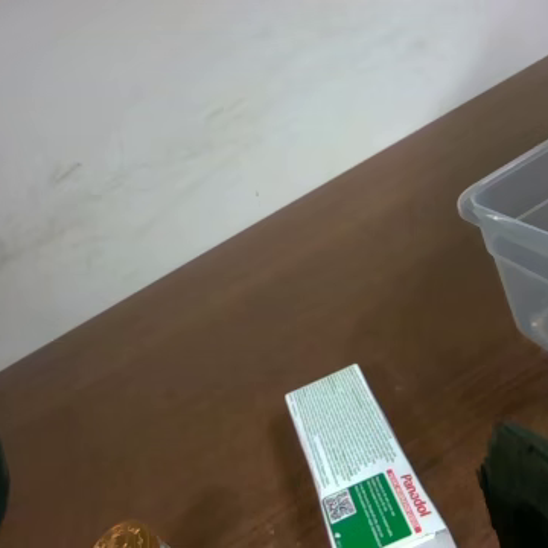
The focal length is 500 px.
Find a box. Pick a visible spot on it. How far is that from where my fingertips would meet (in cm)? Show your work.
Where the fingertips would meet: pixel (245, 450), depth ~ 9.5 cm
Box: pixel (375, 501), depth ~ 23.3 cm
Forward = object depth - fingertip depth = 23.3 - 9.5 = 13.8 cm
Right of the fingertips ~ 6.0 cm
Down from the fingertips ~ 7.3 cm
Straight-line distance = sqrt(forward**2 + right**2 + down**2) = sqrt(13.8**2 + 6.0**2 + 7.3**2) = 16.7 cm
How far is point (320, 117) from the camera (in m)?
0.61
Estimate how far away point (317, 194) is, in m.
0.62
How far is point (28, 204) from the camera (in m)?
0.57
